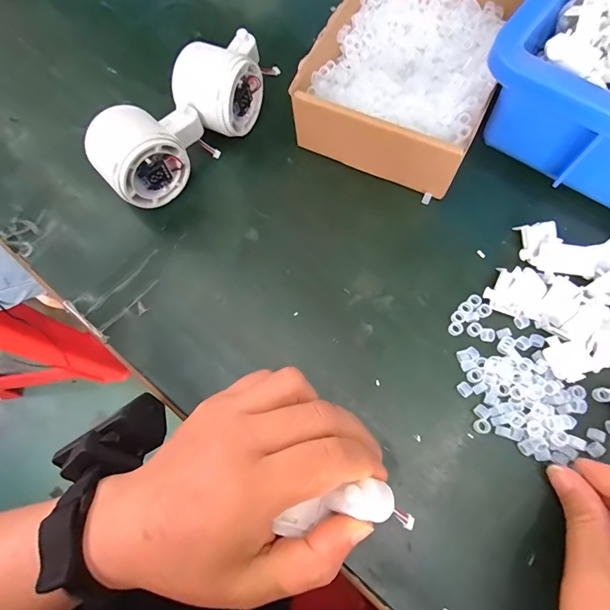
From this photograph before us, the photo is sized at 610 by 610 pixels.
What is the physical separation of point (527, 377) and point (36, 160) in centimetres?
42.8

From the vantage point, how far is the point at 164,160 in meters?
0.281

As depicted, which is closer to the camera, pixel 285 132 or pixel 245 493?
pixel 245 493

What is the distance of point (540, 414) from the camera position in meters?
0.234

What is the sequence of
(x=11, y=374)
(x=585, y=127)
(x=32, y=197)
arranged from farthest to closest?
1. (x=11, y=374)
2. (x=32, y=197)
3. (x=585, y=127)

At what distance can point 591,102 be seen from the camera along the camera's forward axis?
0.237 m

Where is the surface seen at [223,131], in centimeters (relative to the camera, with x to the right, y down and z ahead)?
(-6.6, -14.1, 30.8)

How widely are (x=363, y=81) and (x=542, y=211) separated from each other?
0.168 m

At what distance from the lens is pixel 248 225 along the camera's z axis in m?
0.300

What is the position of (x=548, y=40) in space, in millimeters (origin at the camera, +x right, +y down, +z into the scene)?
(152, -165, 238)

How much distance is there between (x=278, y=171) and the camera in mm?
317

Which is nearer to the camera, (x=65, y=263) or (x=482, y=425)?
(x=482, y=425)

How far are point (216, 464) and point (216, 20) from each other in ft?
1.461

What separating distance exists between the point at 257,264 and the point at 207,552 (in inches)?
7.34

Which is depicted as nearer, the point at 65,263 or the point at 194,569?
the point at 194,569

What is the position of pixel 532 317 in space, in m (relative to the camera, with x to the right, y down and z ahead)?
(0.155, 0.008, 0.260)

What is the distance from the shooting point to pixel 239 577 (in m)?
0.159

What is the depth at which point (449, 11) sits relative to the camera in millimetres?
312

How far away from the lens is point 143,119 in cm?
28.9

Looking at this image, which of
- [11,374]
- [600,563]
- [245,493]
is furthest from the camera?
[11,374]

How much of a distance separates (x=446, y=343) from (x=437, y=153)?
5.35 inches

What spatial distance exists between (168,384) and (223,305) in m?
0.066

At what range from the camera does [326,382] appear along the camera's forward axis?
9.95 inches
